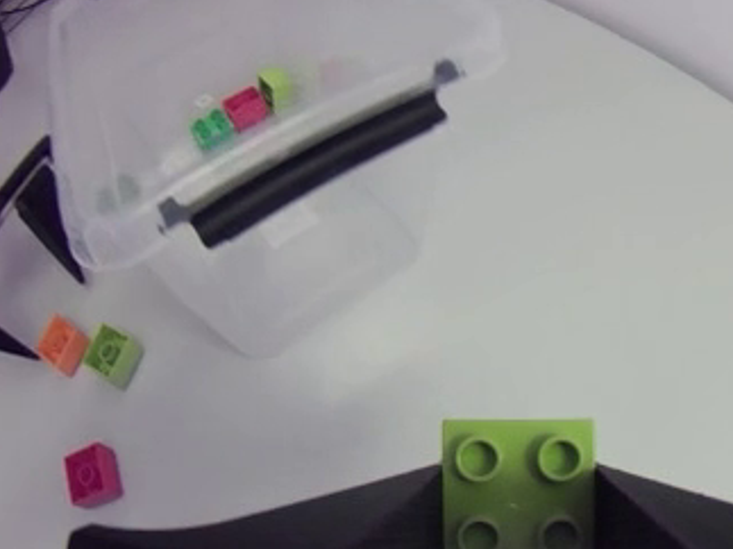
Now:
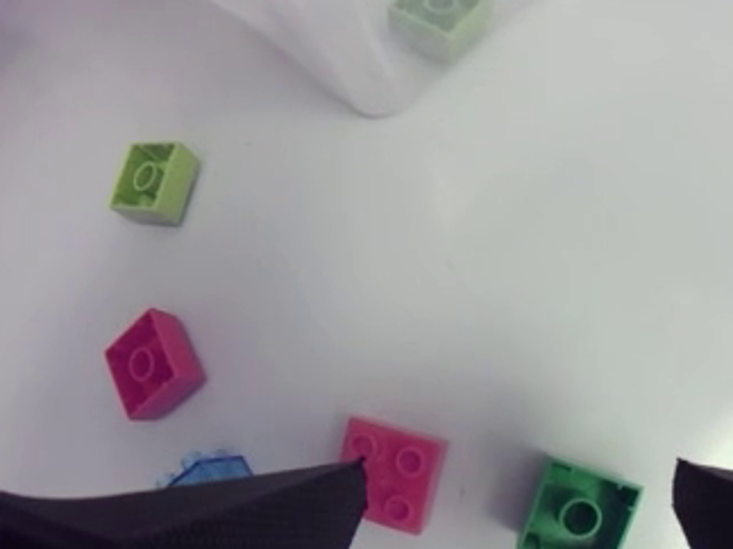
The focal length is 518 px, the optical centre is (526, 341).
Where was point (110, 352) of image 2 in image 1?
[67, 460]
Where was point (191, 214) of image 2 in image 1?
[133, 385]
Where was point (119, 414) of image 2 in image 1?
[65, 496]
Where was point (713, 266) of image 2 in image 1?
hidden
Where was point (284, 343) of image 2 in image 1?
[173, 490]
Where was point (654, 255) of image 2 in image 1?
hidden
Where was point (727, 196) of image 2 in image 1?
hidden
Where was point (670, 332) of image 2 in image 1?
hidden
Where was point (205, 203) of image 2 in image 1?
[143, 380]
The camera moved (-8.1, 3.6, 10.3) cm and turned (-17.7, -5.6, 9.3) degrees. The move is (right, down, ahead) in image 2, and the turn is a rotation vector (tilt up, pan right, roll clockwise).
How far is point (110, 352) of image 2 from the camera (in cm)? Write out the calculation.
Same point in image 1: (67, 460)
Lens distortion: too large to triangulate
Estimated depth: about 15.5 cm
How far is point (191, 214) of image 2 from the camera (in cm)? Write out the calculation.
Same point in image 1: (133, 385)
Lens distortion: too large to triangulate
Estimated depth: about 18.6 cm
